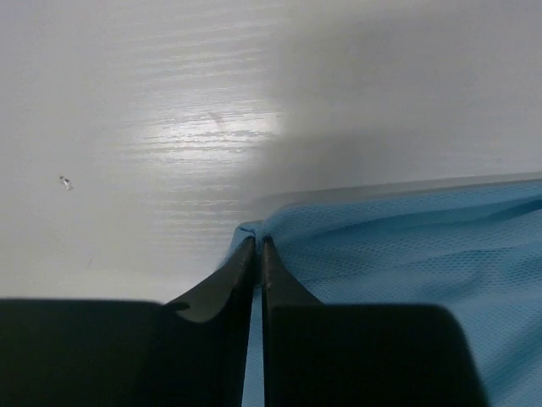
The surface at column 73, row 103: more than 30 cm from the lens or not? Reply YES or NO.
NO

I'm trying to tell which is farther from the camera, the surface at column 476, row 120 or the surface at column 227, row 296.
The surface at column 476, row 120 lies farther out.

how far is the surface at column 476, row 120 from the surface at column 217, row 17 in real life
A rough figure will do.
Just about 11 cm.

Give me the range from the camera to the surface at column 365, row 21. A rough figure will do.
Close to 12 cm.

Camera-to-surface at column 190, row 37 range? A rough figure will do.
Maybe 13 cm.

